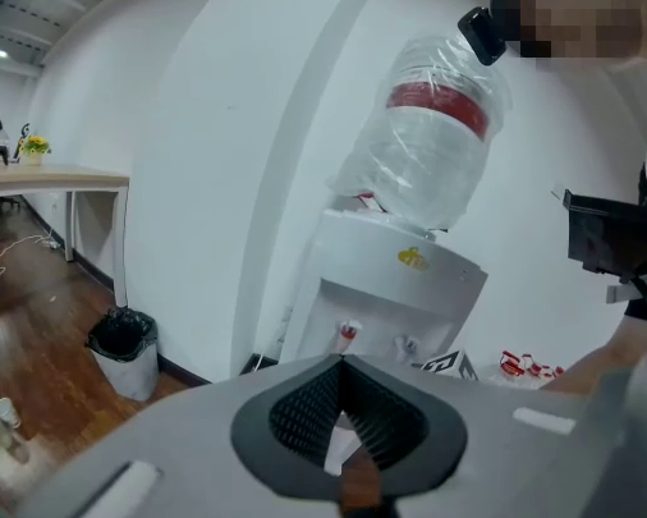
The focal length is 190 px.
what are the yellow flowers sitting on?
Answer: the wooden table
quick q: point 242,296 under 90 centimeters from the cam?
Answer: Yes
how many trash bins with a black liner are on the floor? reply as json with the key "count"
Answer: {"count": 1}
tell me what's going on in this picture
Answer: a gripper's-eye view of a white water dispenser with a big plastic-wrapped jug on top against a white wall, with a bin and a table with flowers off to the left.
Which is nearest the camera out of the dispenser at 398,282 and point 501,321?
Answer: dispenser at 398,282
